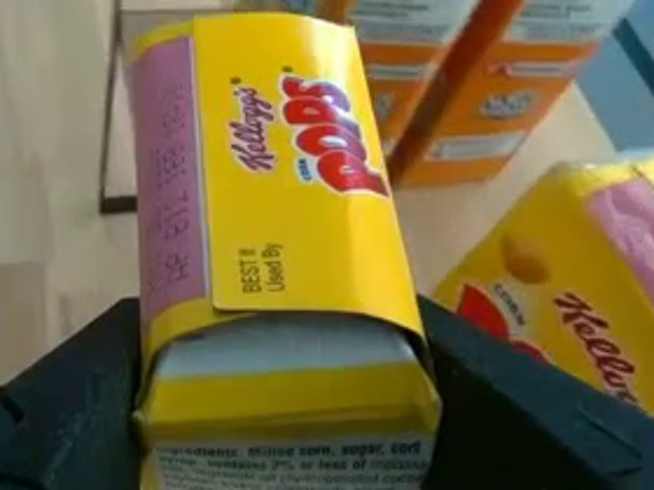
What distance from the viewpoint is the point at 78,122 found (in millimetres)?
440

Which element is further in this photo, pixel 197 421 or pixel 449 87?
pixel 449 87

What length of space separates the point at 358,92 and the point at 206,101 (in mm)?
23

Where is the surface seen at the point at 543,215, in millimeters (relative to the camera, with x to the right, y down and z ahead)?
(40, -6, 152)

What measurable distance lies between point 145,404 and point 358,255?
3.1 centimetres

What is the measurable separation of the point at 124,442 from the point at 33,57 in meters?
0.430

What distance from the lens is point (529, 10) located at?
0.695 ft

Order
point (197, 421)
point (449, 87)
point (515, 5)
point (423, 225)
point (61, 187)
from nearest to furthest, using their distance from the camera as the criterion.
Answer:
point (197, 421) → point (515, 5) → point (449, 87) → point (423, 225) → point (61, 187)

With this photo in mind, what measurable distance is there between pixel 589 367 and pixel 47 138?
359 millimetres

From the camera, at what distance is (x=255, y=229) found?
92 millimetres

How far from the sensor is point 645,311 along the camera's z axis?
138 millimetres

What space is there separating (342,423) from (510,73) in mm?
170

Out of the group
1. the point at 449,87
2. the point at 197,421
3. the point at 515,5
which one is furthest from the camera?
the point at 449,87

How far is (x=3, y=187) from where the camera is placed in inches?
15.88

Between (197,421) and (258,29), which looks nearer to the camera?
(197,421)

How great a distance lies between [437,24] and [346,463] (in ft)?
0.478

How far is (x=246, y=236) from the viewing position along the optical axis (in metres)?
0.091

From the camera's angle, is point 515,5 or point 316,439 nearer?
point 316,439

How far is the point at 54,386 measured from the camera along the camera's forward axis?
0.242ft

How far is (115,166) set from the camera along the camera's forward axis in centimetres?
43.1

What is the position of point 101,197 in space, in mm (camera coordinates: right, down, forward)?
(-127, -27, 414)

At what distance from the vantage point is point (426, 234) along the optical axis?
0.284 metres

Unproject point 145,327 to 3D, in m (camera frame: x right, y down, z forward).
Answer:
(-0.022, 0.010, 0.089)
